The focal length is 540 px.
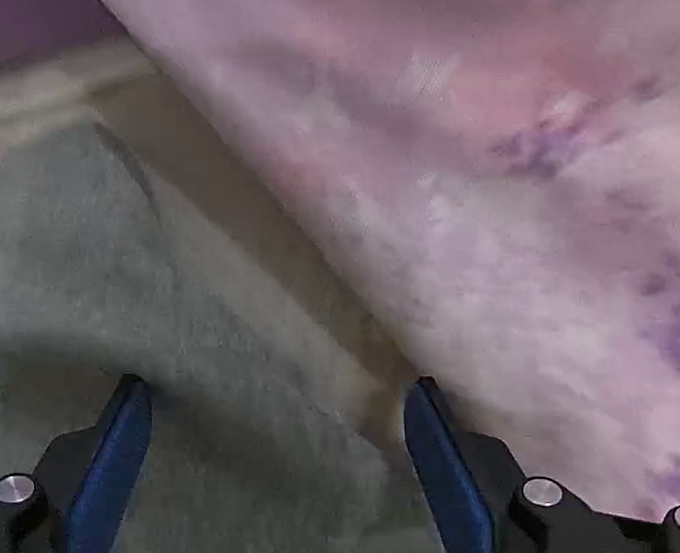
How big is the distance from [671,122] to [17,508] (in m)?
0.16

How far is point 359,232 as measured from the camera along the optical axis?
0.13 metres

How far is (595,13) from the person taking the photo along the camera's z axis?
0.12m

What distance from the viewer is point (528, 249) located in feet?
0.41

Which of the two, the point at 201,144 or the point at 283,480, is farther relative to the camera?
the point at 201,144

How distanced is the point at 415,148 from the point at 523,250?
0.118ft

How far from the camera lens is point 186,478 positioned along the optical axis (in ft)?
0.43

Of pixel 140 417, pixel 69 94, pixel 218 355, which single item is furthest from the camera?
pixel 69 94

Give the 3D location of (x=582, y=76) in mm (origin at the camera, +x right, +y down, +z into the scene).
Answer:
(64, -50, 122)

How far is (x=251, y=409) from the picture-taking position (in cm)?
13.3

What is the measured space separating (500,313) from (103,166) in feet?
0.43

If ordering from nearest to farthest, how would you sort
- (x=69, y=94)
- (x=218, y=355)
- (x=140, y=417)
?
(x=140, y=417) → (x=218, y=355) → (x=69, y=94)

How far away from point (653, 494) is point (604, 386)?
1.35 inches

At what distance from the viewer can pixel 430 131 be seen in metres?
0.13

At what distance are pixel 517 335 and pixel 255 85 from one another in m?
0.09

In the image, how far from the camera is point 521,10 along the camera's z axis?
0.12 meters

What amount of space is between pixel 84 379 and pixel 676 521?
0.15 metres

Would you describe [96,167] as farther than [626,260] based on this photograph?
Yes

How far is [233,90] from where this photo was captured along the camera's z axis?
132 mm

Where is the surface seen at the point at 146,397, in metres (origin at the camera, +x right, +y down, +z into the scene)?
(-0.046, 0.030, 0.121)

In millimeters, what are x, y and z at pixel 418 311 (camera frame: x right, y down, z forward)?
(19, 8, 128)

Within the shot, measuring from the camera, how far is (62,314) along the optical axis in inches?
5.86
